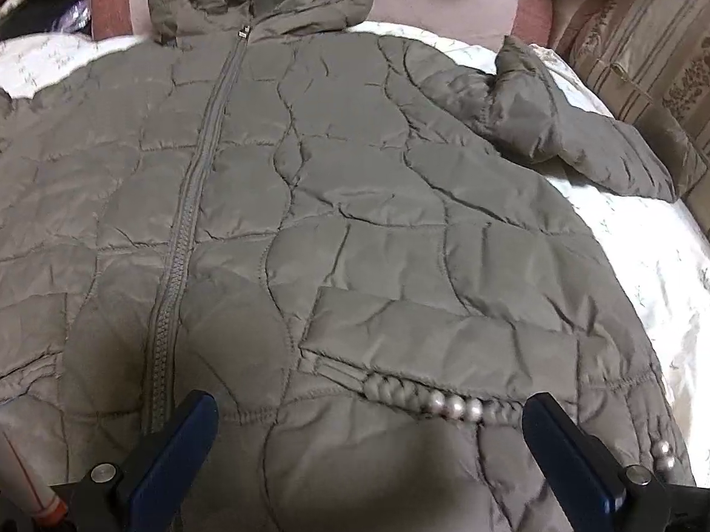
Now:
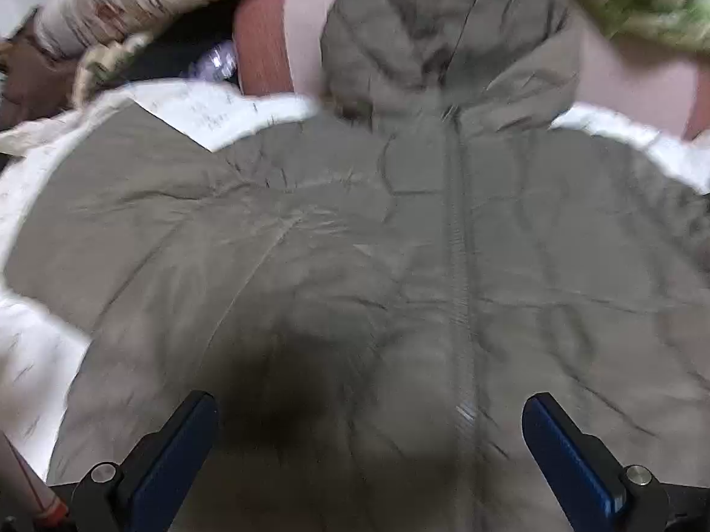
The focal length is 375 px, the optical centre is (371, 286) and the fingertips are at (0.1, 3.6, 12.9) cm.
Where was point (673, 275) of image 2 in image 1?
[428, 123]
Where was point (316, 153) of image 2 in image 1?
[128, 68]
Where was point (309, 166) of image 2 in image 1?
[119, 77]
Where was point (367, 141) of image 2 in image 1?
[166, 54]
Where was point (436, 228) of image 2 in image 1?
[200, 101]
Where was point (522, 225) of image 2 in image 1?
[279, 95]
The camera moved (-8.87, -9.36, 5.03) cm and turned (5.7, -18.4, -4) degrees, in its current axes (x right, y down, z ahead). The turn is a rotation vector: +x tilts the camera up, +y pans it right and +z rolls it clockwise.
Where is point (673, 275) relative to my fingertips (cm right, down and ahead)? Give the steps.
Same point in image 1: (428, 123)
Lens distortion: too large to triangulate
Estimated depth ~ 22.5 cm
Right of the camera ~ 24.1 cm
Down from the camera ~ -0.8 cm
From the fingertips = (right, down, depth) - fingertips = (24.1, -0.8, 22.5) - (0.1, 3.6, 12.9) = (24.0, -4.4, 9.6) cm
Would the fingertips close on that exact spot? no
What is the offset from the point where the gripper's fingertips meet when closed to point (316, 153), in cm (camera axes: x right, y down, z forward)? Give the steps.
Same point in image 1: (128, 68)
Lens distortion: too large to triangulate
Estimated depth ~ 32.1 cm
Right of the camera ~ -5.0 cm
Down from the camera ~ -12.0 cm
From the fingertips = (right, down, depth) - fingertips = (-5.0, -12.0, 32.1) - (0.1, 3.6, 12.9) = (-5.1, -15.6, 19.2) cm
Would the fingertips close on that exact spot? no
